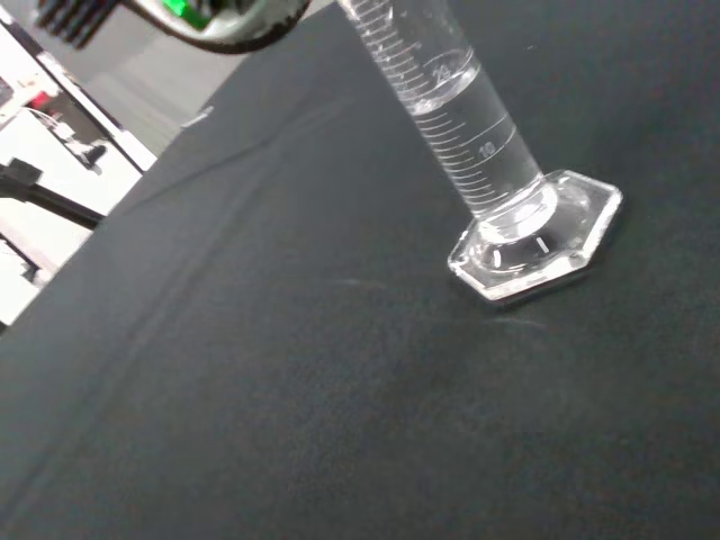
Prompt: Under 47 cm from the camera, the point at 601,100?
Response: Yes

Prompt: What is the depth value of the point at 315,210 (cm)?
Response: 37.8 cm

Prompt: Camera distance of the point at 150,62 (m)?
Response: 2.246 m

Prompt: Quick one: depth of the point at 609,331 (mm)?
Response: 193 mm

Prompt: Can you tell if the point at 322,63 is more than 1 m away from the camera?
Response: No

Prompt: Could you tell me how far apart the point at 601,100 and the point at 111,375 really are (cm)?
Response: 28.0 cm

